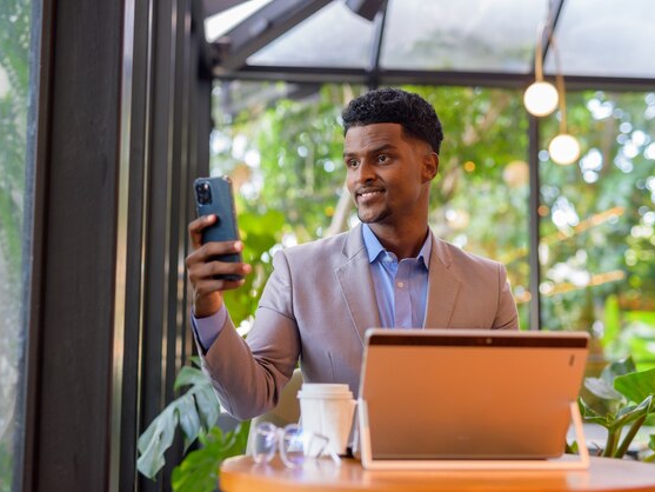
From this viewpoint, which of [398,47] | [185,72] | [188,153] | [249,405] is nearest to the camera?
[249,405]

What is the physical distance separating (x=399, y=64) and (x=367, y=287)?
14.2 ft

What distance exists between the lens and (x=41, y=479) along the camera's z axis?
80.0 inches

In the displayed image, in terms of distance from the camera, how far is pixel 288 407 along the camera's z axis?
3040mm

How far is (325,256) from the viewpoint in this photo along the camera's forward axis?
2643 millimetres

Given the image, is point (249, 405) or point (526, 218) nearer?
point (249, 405)

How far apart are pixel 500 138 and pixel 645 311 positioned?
2.42 metres

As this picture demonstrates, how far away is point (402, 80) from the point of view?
6.74 m

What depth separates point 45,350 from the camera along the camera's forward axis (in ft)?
6.71

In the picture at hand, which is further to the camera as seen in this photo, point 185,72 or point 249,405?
point 185,72

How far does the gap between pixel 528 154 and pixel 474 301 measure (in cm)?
434

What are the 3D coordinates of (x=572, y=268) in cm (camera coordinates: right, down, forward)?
(189, 18, 822)

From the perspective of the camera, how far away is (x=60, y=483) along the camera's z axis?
2049 millimetres

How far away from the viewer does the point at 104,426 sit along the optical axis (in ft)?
6.88

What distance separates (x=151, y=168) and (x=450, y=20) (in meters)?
3.39

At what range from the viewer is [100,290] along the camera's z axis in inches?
82.1

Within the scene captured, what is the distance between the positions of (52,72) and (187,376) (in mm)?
1792

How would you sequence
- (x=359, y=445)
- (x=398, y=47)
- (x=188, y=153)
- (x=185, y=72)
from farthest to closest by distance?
(x=398, y=47), (x=188, y=153), (x=185, y=72), (x=359, y=445)

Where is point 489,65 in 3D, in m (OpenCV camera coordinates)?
(1.03, -1.15, 6.75)

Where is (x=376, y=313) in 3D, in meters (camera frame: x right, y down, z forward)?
(0.12, 0.16, 2.53)

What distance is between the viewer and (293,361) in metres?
2.59

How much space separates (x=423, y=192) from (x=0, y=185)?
113cm

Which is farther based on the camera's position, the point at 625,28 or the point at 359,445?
the point at 625,28
